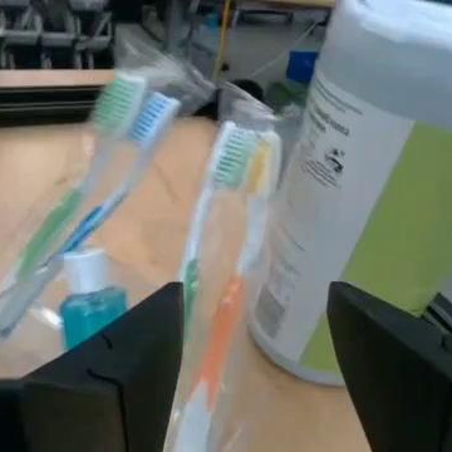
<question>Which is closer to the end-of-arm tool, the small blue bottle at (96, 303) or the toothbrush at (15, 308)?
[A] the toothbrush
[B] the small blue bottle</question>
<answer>[B]</answer>
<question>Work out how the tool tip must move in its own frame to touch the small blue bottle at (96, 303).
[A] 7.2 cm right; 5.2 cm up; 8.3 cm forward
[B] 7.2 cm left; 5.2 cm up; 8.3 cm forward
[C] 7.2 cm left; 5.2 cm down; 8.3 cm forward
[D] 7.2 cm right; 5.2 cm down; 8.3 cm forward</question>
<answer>[C]</answer>
